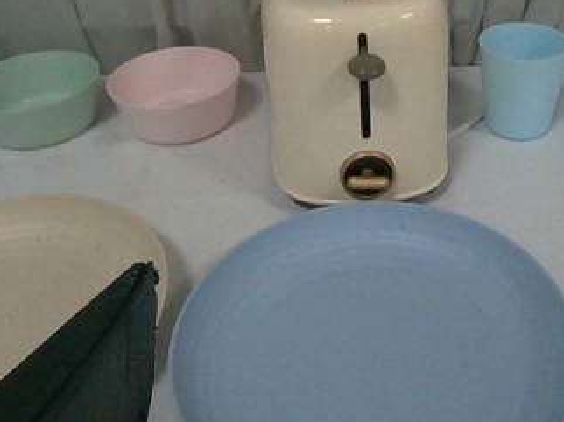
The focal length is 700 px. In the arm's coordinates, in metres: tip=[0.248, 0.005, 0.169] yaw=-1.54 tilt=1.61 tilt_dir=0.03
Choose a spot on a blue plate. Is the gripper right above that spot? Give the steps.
Blue plate: pixel (373, 354)
Where the gripper would land: below the image
Gap right in the image ≈ -0.005 m
Gap up in the image ≈ 0.213 m
Image right, in the arm's axes = (cos(yaw), sin(yaw)) = (cos(-1.54), sin(-1.54)) = (0.031, -1.000)
Image up, in the arm's axes = (-sin(yaw), cos(yaw)) = (1.000, 0.031)
Move = gap right × image right + gap up × image up = -0.005 × (0.031, -1.000) + 0.213 × (1.000, 0.031) = (0.213, 0.012) m
Target = tip + move = (0.248, 0.005) + (0.213, 0.012) = (0.461, 0.017) m
Distance to move = √(0.213² + 0.012²) = 0.213 m
Lined up (within 0.02 m)? 0.213 ≥ 0.02, so no
